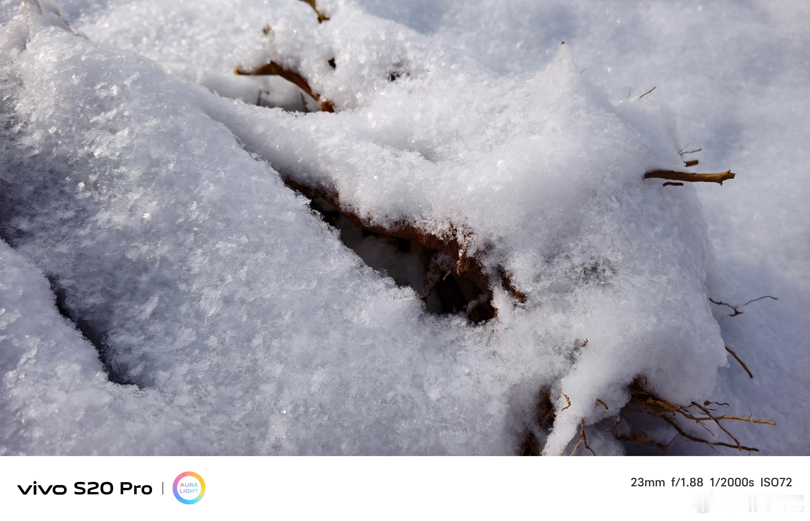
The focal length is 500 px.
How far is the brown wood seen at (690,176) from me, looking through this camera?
26.7 cm, roughly.

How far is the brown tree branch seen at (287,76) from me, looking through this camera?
37.1 cm, roughly.

